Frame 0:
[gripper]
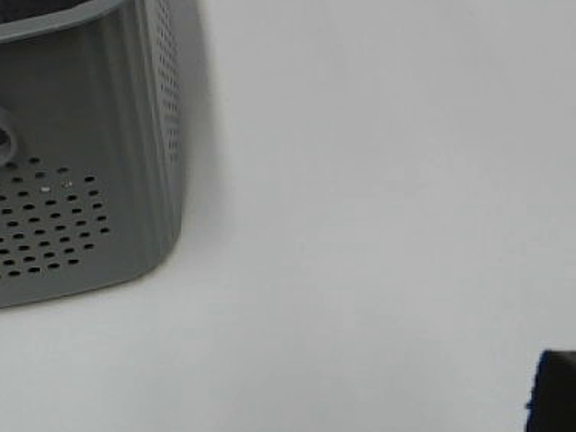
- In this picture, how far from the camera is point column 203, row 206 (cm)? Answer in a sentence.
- Point column 203, row 206 has a depth from the camera of 47.0 centimeters.
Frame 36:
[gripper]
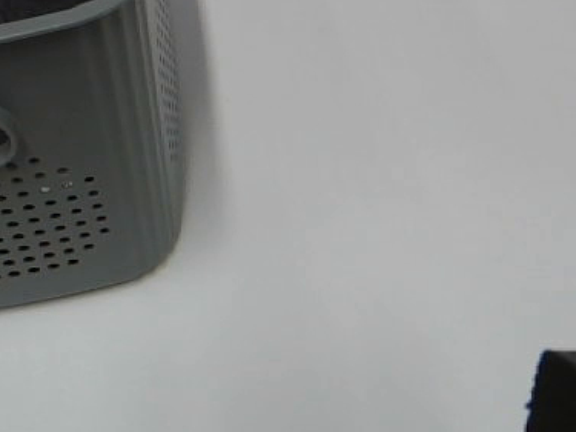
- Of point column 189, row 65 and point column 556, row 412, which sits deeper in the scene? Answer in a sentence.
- Between point column 189, row 65 and point column 556, row 412, the one lying at greater depth is point column 189, row 65.
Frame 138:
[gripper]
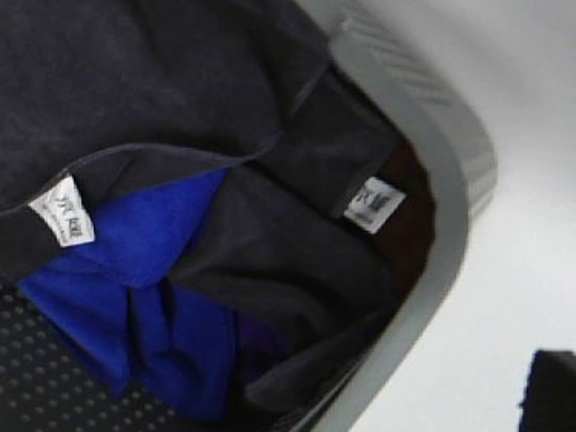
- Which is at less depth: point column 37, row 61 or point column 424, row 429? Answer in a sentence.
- In the depth comparison of point column 37, row 61 and point column 424, row 429, the closer one is point column 37, row 61.
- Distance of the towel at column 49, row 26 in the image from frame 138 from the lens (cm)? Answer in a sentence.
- The towel at column 49, row 26 in the image from frame 138 has a depth from the camera of 37.6 centimeters.
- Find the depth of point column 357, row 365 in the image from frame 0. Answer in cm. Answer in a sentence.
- Relative to the camera, point column 357, row 365 in the image from frame 0 sits at a depth of 40.2 centimeters.
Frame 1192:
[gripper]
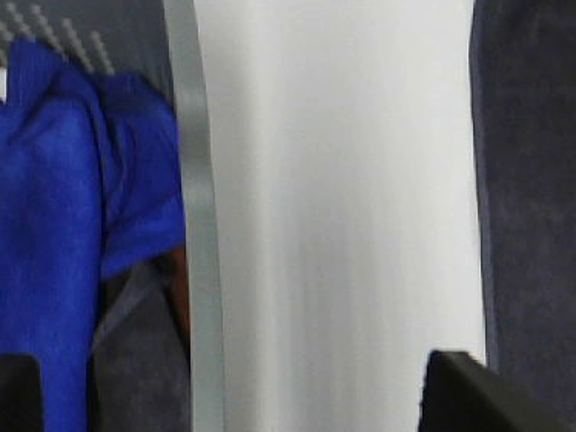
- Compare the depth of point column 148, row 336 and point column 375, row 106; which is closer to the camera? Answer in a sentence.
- When point column 148, row 336 and point column 375, row 106 are compared by distance to the camera, the closer is point column 148, row 336.
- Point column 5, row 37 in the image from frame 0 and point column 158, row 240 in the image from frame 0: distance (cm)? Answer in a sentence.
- The 3D distance between point column 5, row 37 in the image from frame 0 and point column 158, row 240 in the image from frame 0 comes to 17.3 centimeters.
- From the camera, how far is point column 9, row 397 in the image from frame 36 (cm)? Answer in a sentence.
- The camera's distance to point column 9, row 397 in the image from frame 36 comes out to 38.8 centimeters.
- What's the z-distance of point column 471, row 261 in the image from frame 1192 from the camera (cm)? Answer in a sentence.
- The camera depth at point column 471, row 261 in the image from frame 1192 is 42.4 centimeters.
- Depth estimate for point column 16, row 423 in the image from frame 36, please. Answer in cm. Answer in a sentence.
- From the lens, point column 16, row 423 in the image from frame 36 is about 38.0 centimeters away.
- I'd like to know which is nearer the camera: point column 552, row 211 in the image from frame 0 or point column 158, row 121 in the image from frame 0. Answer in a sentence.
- Looking at point column 552, row 211 in the image from frame 0 and point column 158, row 121 in the image from frame 0, the camera sits closer to point column 158, row 121 in the image from frame 0.
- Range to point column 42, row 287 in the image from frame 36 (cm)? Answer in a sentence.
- Measured from the camera, point column 42, row 287 in the image from frame 36 is 40.7 centimeters away.
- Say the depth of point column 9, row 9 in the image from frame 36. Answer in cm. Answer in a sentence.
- Relative to the camera, point column 9, row 9 in the image from frame 36 sits at a depth of 43.9 centimeters.
